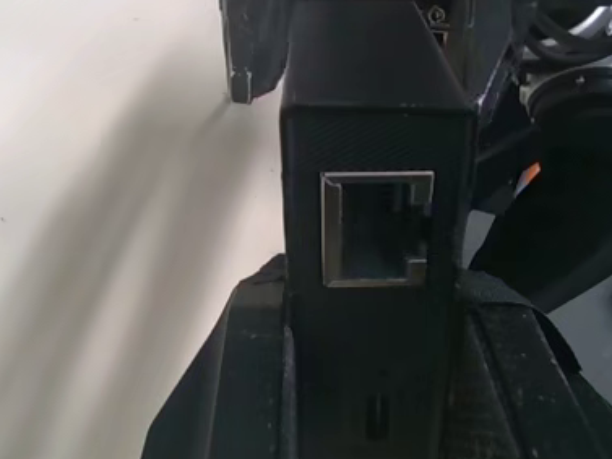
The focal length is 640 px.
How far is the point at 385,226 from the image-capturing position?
74 millimetres

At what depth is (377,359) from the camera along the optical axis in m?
0.079

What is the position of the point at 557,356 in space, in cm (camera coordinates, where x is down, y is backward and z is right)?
(1.4, -7.2, 2.8)

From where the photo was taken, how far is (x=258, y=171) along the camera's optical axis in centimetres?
34.9

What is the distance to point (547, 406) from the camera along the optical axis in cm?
6.3

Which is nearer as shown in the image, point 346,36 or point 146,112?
point 346,36

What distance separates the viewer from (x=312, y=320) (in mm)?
77

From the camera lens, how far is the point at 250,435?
61mm

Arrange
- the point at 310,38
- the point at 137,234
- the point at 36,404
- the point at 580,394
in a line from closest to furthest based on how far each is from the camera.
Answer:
the point at 580,394 → the point at 310,38 → the point at 36,404 → the point at 137,234

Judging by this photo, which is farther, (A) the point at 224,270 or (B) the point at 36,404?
(A) the point at 224,270

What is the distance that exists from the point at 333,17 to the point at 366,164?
39 mm

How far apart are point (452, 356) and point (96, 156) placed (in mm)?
244

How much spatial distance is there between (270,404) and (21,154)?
0.778ft

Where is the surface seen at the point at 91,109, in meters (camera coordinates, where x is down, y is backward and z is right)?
(-0.059, -0.314, -0.105)

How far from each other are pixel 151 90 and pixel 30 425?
215 millimetres

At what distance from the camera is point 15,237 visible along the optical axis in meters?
0.233

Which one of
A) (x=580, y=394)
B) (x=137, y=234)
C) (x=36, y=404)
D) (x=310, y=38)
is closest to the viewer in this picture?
(x=580, y=394)

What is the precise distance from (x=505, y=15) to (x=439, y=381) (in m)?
0.096

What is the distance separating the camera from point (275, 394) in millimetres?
65

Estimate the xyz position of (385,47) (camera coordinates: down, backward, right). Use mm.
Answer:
(-25, -88, 11)

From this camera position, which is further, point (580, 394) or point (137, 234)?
point (137, 234)

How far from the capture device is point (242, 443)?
0.199ft
